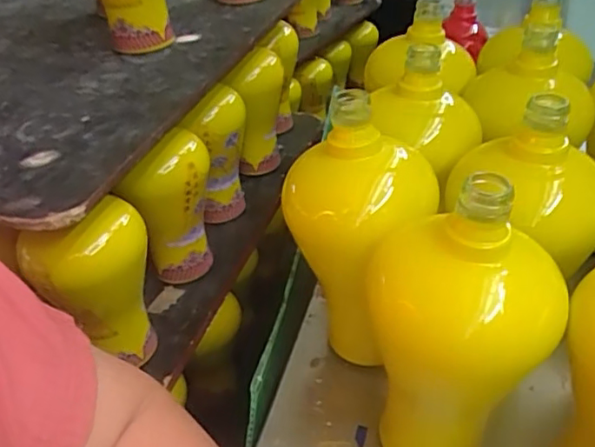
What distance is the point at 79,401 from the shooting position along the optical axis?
0.26m

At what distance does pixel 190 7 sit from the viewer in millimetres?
710

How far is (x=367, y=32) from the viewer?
124.2 cm

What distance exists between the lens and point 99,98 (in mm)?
543

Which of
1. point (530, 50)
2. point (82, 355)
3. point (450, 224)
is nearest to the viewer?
point (82, 355)

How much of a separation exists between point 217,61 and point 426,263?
0.36m

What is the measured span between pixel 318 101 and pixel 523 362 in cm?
96.6

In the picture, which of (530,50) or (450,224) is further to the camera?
(530,50)

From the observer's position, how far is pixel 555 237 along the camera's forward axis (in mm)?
381

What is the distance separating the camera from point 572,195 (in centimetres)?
37.7

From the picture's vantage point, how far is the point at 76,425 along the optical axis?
25.4 cm

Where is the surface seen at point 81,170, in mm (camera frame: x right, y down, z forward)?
(-167, -40, 446)

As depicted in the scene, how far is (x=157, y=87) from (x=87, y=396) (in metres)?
0.35

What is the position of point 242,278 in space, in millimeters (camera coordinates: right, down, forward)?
(-76, 77, 808)

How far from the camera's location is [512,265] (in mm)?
305

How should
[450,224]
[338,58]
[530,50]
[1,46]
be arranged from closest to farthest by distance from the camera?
[450,224]
[530,50]
[1,46]
[338,58]

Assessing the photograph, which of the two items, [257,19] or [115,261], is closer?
[115,261]

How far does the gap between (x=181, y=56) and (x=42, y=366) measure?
43.4 centimetres

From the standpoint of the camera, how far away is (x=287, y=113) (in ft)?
2.94

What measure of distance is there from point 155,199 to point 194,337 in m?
0.15

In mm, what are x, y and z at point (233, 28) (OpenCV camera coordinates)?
(-72, -219, 656)

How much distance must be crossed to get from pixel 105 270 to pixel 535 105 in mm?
358

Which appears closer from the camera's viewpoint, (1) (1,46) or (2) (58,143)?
(2) (58,143)
